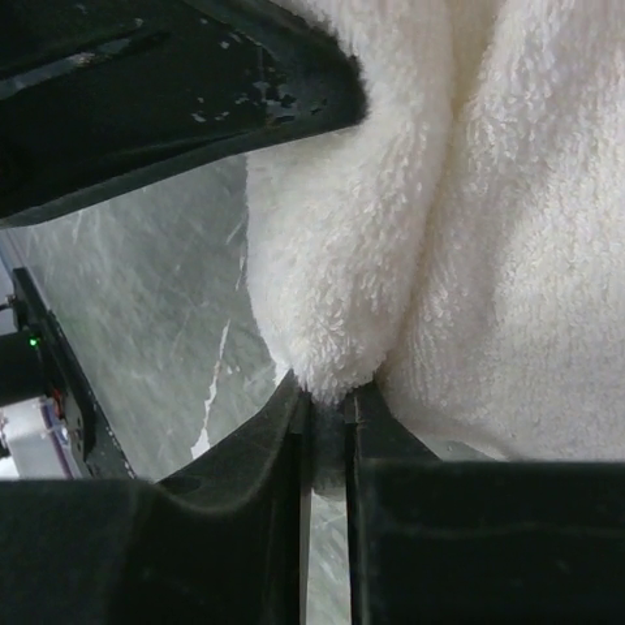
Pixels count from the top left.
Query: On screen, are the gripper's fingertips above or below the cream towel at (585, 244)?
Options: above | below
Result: below
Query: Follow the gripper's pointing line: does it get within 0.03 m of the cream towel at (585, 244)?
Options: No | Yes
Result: No
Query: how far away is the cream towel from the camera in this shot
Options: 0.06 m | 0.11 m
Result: 0.11 m
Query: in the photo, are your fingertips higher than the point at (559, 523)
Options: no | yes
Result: yes
